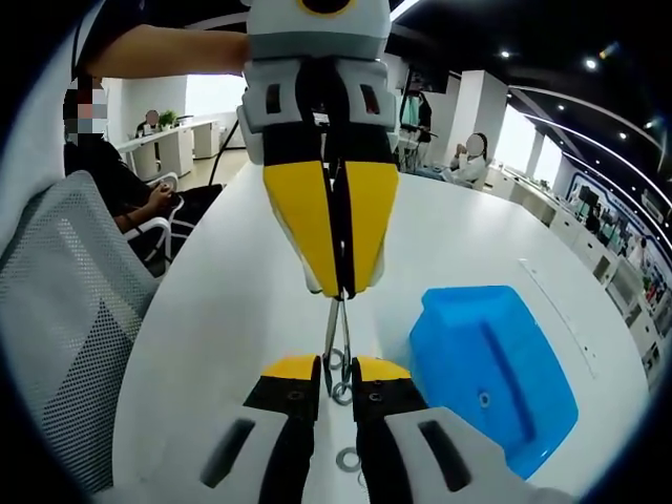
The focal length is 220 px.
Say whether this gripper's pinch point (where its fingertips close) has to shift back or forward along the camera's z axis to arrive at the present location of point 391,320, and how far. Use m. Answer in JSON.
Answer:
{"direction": "forward", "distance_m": 0.072}

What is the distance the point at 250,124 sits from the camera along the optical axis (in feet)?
0.243

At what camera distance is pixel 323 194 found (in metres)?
0.071

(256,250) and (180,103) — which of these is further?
(180,103)

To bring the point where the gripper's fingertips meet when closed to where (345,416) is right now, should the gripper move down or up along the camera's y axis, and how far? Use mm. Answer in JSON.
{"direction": "down", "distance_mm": 47}

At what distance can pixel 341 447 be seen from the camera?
0.341ft

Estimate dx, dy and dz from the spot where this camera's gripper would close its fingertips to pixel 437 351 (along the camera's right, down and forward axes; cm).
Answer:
(6.7, 0.6, 1.2)

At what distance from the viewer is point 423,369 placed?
15.3cm

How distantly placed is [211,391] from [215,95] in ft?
15.387

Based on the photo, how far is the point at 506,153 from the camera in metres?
3.415

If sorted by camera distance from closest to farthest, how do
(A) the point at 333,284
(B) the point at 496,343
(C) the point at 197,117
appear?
(A) the point at 333,284 < (B) the point at 496,343 < (C) the point at 197,117

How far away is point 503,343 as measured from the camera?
0.560 feet

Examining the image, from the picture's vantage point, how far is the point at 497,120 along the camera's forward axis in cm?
268.4

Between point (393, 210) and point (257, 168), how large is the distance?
358 mm

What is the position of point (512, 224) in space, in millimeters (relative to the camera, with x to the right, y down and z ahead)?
(522, -97, 507)

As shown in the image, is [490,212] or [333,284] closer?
[333,284]

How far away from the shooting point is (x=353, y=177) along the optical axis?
75mm

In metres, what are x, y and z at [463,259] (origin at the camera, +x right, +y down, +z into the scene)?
(0.193, 0.005, 0.303)

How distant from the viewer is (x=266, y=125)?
7.4cm

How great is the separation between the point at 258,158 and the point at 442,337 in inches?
5.95

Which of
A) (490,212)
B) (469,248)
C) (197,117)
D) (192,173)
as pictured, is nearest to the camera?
(469,248)

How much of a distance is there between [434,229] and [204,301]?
1.184 feet

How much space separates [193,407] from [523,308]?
0.963ft

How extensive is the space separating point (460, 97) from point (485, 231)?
4.310 meters

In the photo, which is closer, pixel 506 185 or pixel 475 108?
pixel 506 185

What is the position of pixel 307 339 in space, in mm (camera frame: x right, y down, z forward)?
(-25, 68, 171)

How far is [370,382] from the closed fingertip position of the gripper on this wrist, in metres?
0.046
